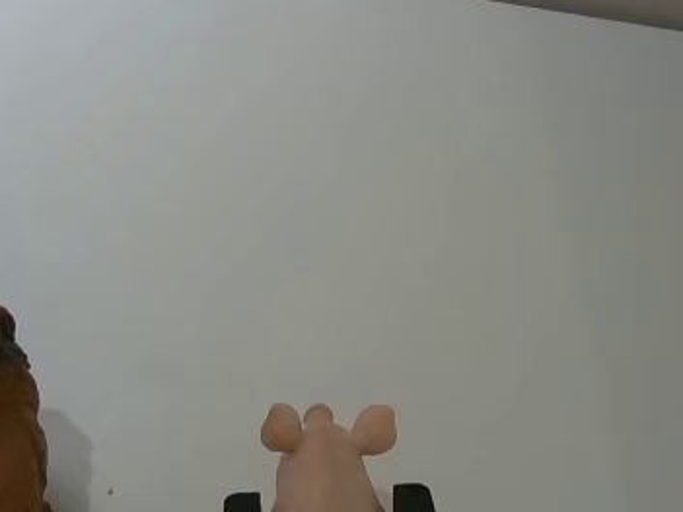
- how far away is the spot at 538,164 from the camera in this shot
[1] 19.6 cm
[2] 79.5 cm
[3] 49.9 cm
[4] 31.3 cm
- [4] 31.3 cm
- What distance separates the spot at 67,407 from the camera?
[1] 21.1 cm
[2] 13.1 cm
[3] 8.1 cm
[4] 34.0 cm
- [1] 21.1 cm
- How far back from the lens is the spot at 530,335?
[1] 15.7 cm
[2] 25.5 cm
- [2] 25.5 cm
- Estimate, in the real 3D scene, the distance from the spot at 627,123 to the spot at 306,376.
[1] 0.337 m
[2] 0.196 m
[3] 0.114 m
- [2] 0.196 m
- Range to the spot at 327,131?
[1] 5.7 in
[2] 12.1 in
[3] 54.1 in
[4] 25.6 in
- [2] 12.1 in
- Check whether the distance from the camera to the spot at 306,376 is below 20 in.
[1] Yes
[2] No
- [1] Yes
